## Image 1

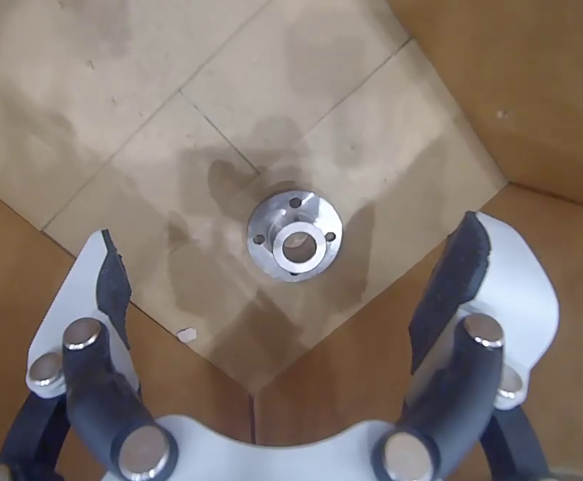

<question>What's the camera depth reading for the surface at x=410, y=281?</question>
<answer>22.1 cm</answer>
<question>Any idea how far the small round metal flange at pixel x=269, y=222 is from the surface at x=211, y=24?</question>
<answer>10.6 cm</answer>
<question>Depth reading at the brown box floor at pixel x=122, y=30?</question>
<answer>15.8 cm</answer>
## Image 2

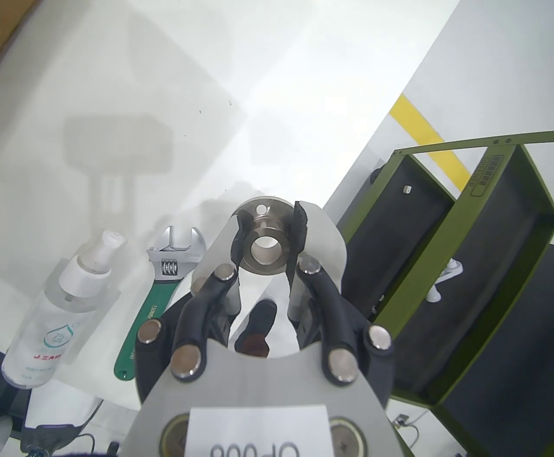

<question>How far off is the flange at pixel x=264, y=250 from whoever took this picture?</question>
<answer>13.1 cm</answer>
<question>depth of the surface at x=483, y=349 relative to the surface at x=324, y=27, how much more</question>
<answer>35.9 cm</answer>
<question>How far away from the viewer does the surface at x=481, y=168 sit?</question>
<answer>43.2 cm</answer>
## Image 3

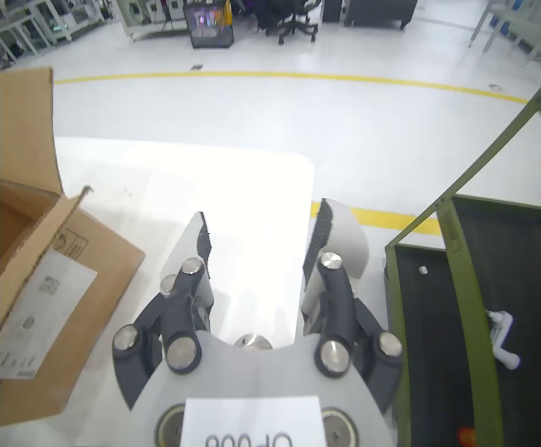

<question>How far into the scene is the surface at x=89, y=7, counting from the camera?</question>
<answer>321.0 cm</answer>
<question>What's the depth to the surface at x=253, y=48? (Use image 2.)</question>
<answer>14.8 cm</answer>
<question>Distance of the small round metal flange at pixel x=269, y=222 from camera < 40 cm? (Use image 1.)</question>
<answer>yes</answer>
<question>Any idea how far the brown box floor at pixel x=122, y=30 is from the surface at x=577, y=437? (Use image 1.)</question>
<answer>24.9 cm</answer>
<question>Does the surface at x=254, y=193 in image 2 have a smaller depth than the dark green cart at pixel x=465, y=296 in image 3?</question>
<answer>yes</answer>
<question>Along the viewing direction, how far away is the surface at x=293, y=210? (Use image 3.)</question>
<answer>35.5 cm</answer>
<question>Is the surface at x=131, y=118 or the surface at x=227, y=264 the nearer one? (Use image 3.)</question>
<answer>the surface at x=227, y=264</answer>
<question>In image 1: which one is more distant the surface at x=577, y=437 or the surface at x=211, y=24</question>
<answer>the surface at x=211, y=24</answer>
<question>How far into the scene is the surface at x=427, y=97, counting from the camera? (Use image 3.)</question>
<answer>156.3 cm</answer>
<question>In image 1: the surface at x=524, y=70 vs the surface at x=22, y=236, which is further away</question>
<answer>the surface at x=22, y=236</answer>
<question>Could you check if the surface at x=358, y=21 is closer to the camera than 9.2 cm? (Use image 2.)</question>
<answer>no</answer>
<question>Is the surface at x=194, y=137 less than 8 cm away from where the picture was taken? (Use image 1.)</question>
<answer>no</answer>
